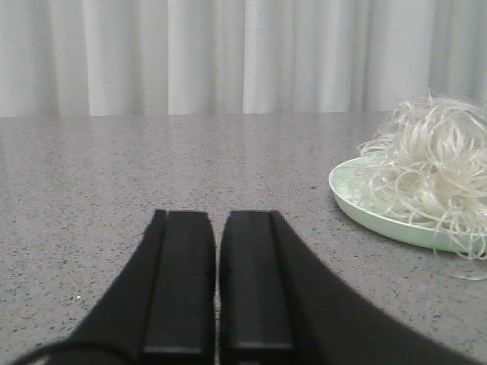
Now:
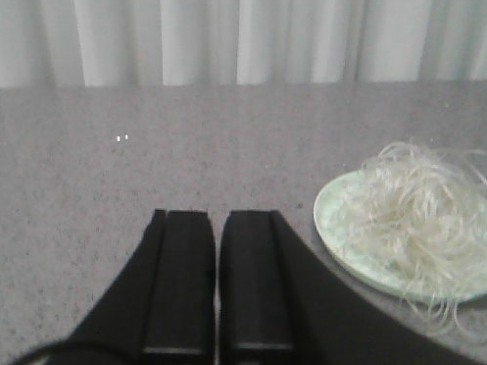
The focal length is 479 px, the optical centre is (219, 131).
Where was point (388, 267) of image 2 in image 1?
[415, 218]
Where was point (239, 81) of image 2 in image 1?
[245, 111]
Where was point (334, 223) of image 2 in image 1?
[352, 183]
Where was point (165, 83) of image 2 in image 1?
[170, 114]
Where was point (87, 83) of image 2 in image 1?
[93, 114]
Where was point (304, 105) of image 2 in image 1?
[312, 123]
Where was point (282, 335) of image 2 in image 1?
on the gripper
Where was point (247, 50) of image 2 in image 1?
[252, 78]
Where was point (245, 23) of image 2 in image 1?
[250, 50]
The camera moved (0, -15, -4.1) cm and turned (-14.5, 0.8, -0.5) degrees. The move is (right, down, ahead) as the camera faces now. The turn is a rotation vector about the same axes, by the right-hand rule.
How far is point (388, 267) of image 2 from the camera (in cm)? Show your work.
In image 1: (415, 218)
Lens distortion: small
With the camera's turn undone = (415, 218) rotated by (14.5, -0.8, 0.5) degrees = (404, 97)
Parallax in y = 97 - 267 = -170 px
Pixels from centre = 97 - 131 = -34 px
Depth = (focal length · move down - pixels from centre · move ahead) / parallax = (479 · (-15) - (-34) · (-4.1)) / (-170) = (-7185 - 139.4) / (-170) = -7324.4 / (-170) = 43.1 cm
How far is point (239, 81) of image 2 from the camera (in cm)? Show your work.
In image 1: (245, 111)
Lens distortion: small
With the camera's turn undone = (245, 111) rotated by (14.5, -0.8, 0.5) degrees = (240, -14)
Parallax in y = -14 - 81 = -95 px
Pixels from centre = -14 - 131 = -145 px
Depth = (focal length · move down - pixels from centre · move ahead) / parallax = (479 · (-15) - (-145) · (-4.1)) / (-95) = (-7185 - 594.5) / (-95) = -7779.5 / (-95) = 81.9 cm
